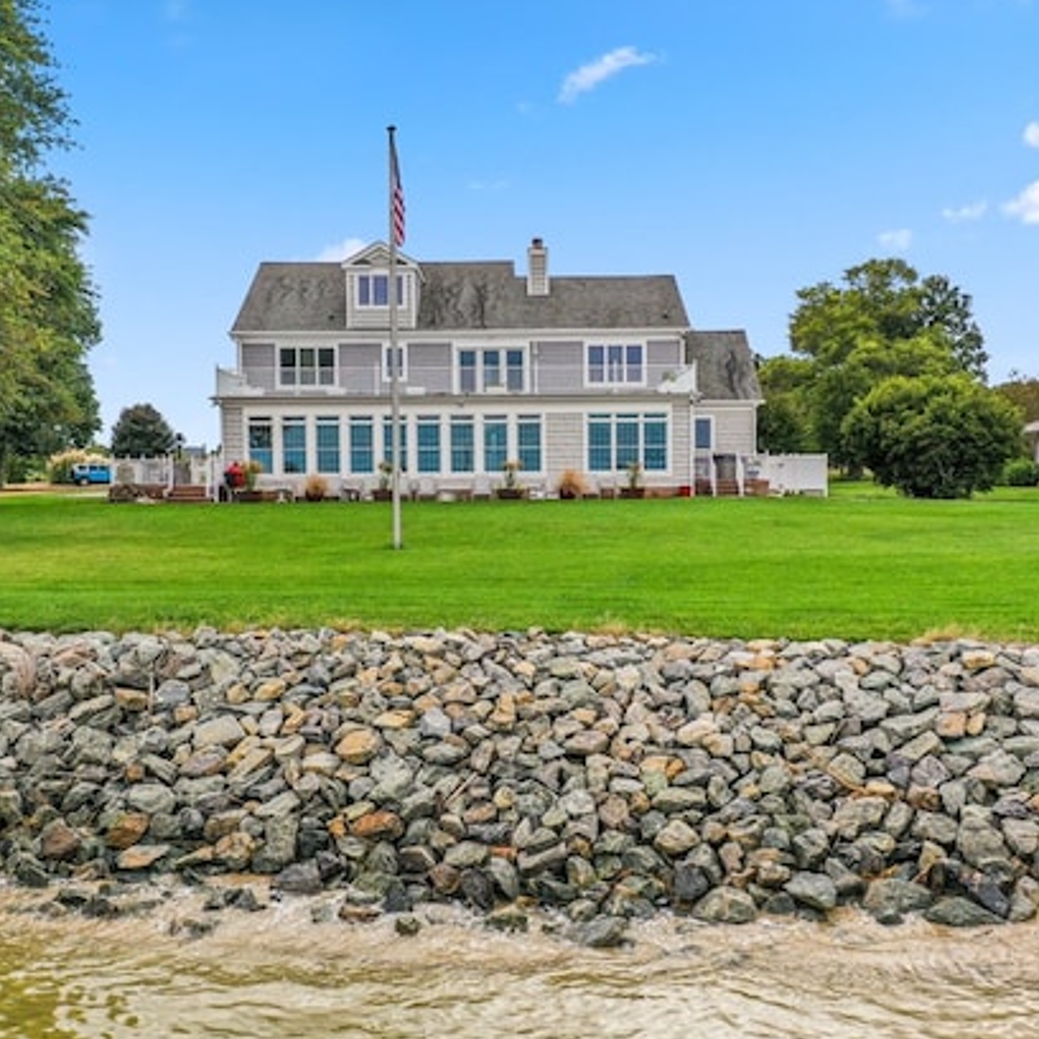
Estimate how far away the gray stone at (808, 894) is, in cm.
594.1
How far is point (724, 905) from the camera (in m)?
5.836
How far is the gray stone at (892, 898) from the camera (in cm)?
591.4
